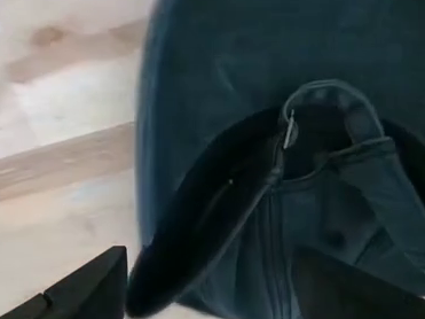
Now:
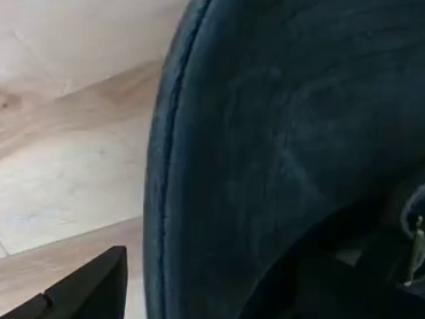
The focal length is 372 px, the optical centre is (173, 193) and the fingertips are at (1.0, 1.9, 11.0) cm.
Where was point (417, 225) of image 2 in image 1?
[291, 114]
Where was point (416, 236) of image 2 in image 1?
[289, 121]
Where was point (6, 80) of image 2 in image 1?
[56, 22]
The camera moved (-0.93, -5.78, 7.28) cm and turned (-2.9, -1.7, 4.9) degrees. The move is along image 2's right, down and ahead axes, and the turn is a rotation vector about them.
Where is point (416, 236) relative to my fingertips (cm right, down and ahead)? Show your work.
In image 1: (289, 121)
Lens distortion: small
Corrected for the turn = (289, 121) rotated by (2.9, 1.7, -4.9) degrees = (295, 90)
Shift in y = 90 - 236 = -146 px
Pixels from centre = 90 - 193 = -103 px
Depth = (focal length * move down - pixels from centre * move ahead) / shift = (372 * (-5.78) - (-103) * 7.28) / (-146) = (-2150.16 - (-749.84)) / (-146) = -1400.32 / (-146) = 9.6 cm
Right of the camera = (x - centre x) * depth / focal length = (416 - 173) * 9.6 / 372 = 6.3 cm
Down from the camera = (y - centre y) * depth / focal length = (236 - 193) * 9.6 / 372 = 1.1 cm
From the fingertips = (right, down, depth) - fingertips = (6.3, 1.1, 9.6) - (1.0, 1.9, 11.0) = (5.3, -0.8, -1.4) cm
Between the fingers? no
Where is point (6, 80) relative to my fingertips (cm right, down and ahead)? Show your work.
In image 1: (56, 22)
Lens distortion: small
Corrected for the turn = (56, 22) rotated by (2.9, 1.7, -4.9) degrees = (50, 11)
Shift in y = 11 - 80 = -69 px
Pixels from centre = 11 - 193 = -182 px
Depth = (focal length * move down - pixels from centre * move ahead) / shift = (372 * (-5.78) - (-182) * 7.28) / (-69) = (-2150.16 - (-1324.96)) / (-69) = -825.2 / (-69) = 12.0 cm
Right of the camera = (x - centre x) * depth / focal length = (6 - 173) * 12.0 / 372 = -5.4 cm
Down from the camera = (y - centre y) * depth / focal length = (80 - 193) * 12.0 / 372 = -3.6 cm
From the fingertips = (right, down, depth) - fingertips = (-5.4, -3.6, 12.0) - (1.0, 1.9, 11.0) = (-6.4, -5.5, 1.0) cm
Between the fingers? no
